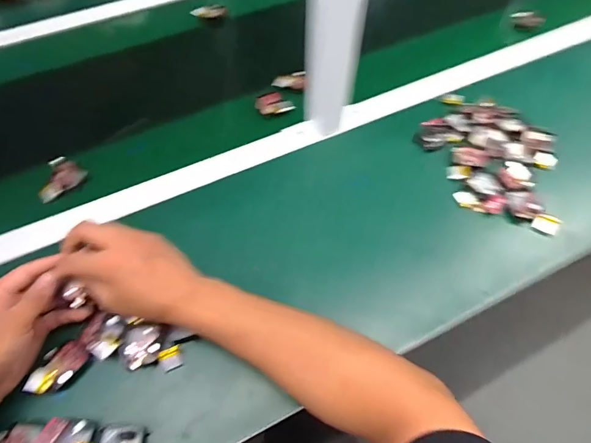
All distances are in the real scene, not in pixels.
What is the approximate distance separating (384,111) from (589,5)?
1.867 ft

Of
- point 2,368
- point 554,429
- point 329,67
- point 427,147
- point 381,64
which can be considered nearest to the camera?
point 2,368

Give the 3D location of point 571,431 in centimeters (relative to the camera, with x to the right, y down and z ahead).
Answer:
(71.5, 54.3, 102.7)

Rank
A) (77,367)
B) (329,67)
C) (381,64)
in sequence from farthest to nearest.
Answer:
(381,64), (329,67), (77,367)

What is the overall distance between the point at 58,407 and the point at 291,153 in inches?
15.60

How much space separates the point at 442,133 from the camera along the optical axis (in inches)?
22.05

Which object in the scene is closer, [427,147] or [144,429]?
[144,429]

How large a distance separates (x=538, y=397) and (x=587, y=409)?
11.3 centimetres

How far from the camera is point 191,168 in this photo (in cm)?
54.4

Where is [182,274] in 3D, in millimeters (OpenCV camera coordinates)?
(-107, 50, 376)

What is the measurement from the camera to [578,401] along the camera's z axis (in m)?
1.040

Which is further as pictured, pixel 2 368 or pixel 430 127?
pixel 430 127

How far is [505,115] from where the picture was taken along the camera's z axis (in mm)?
562

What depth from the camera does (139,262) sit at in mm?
367

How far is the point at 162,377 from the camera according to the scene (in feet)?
1.310

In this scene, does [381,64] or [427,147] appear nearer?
[427,147]

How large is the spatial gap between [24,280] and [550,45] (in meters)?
0.822

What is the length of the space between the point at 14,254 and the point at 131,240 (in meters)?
0.218

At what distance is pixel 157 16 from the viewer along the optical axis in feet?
2.523

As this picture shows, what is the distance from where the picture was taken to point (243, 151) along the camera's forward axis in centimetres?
55.7

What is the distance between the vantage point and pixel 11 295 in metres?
0.376

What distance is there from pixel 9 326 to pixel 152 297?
5.29 inches

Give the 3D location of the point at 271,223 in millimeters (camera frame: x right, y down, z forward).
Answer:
(-34, 2, 573)
